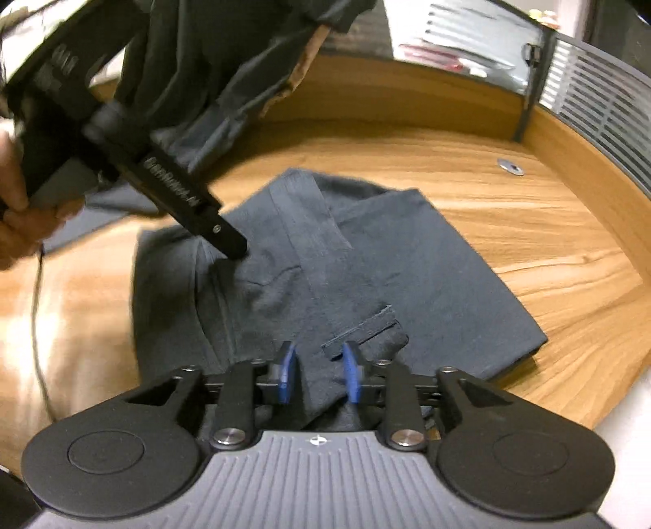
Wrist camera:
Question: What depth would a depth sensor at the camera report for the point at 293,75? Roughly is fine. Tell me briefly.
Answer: Maybe 15 inches.

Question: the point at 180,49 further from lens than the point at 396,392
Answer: Yes.

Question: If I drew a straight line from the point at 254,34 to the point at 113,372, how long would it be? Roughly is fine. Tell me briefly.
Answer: Somewhere around 18 inches.

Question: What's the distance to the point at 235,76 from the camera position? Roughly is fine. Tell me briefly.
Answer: About 14 inches from the camera.

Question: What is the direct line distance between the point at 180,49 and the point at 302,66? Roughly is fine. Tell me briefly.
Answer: My estimate is 7 inches.

